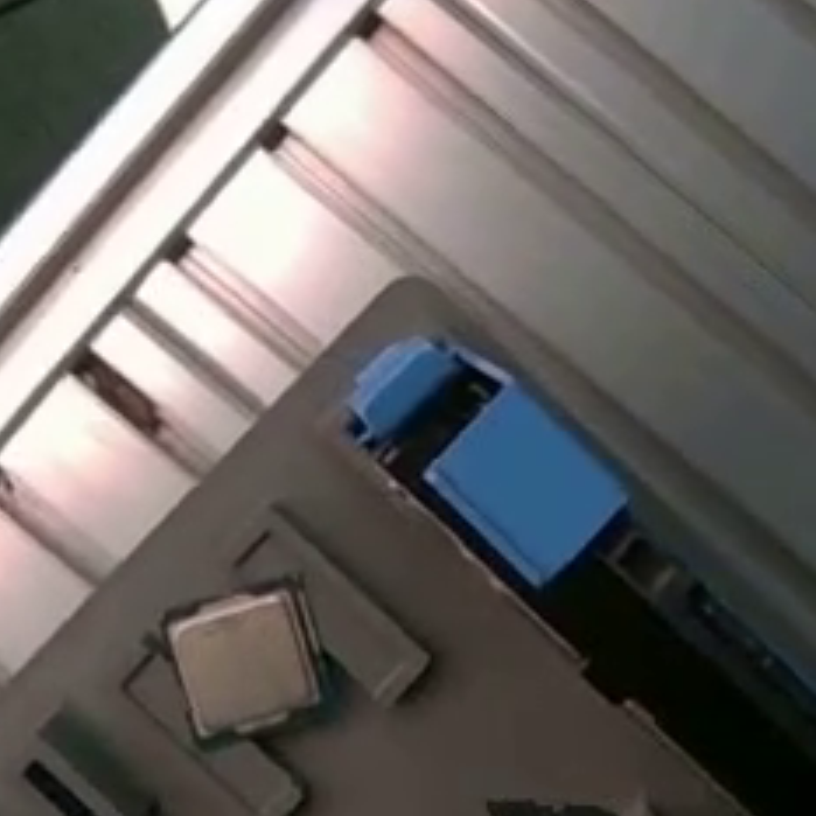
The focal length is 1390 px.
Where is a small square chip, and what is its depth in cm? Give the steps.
Pixel: (243, 649)
Opposite edges: (181, 684), (314, 639)
Apparent size = sqrt((314 - 181)^2 + (684 - 639)^2) = 140 px
Real size ≈ 3.5 cm
Distance = focal length * real size / apparent size = 1390 * 3.5 / 140 = 34.8 cm
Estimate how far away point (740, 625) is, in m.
0.22
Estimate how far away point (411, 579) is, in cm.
36.5
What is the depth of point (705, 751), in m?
0.22
